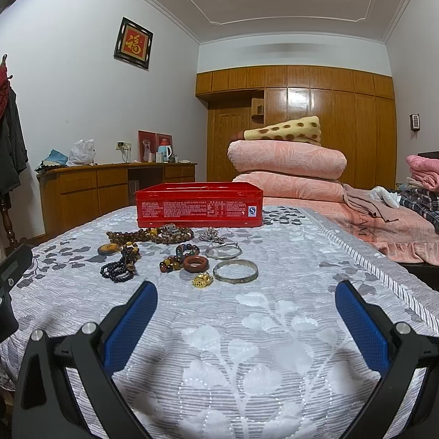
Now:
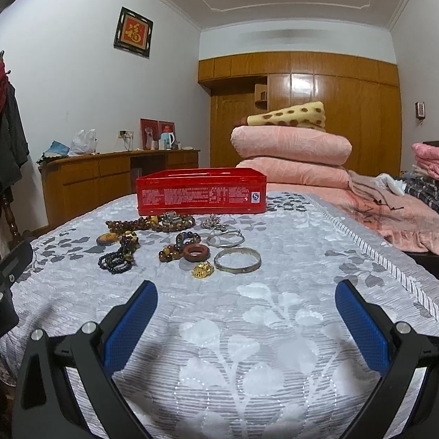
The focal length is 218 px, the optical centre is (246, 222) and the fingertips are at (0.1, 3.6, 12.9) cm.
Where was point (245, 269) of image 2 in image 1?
[243, 279]
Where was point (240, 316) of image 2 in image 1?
[239, 322]
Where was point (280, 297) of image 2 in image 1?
[277, 305]
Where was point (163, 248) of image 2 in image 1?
[163, 259]
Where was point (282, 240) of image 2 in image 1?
[278, 252]
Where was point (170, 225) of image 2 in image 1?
[169, 237]
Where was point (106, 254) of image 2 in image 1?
[108, 264]
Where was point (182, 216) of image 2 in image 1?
[181, 228]
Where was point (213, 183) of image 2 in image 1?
[211, 197]
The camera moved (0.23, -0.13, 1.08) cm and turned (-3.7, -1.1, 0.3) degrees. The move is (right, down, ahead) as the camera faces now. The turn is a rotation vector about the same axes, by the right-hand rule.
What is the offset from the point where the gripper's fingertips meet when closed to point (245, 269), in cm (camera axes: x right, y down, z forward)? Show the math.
Same point in image 1: (243, 279)
Lens distortion: small
Without the rotation = (243, 279) rotated by (3.7, 1.1, -0.3) degrees = (247, 264)
Disparity in y = 264 - 269 = -5 px, too small to triangulate
Depth by eye ≈ 20.1 cm
Right of the camera = (x - centre x) · depth / focal length = (245 - 246) · 20.1 / 218 = -0.1 cm
Down from the camera = (y - centre y) · depth / focal length = (269 - 222) · 20.1 / 218 = 4.3 cm
Offset = (right, down, depth) - fingertips = (-0.1, 4.3, 20.1) - (0.1, 3.6, 12.9) = (-0.2, 0.7, 7.2) cm
If I closed now, would that point be between the fingertips? no
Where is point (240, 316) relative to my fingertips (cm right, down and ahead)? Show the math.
Same point in image 1: (239, 322)
Lens distortion: too large to triangulate
Depth by eye ≈ 13.8 cm
Right of the camera ≈ -0.4 cm
Down from the camera ≈ 6.4 cm
Offset = (right, down, depth) - fingertips = (-0.4, 6.4, 13.8) - (0.1, 3.6, 12.9) = (-0.5, 2.8, 0.9) cm
If I closed now, would that point be between the fingertips? no
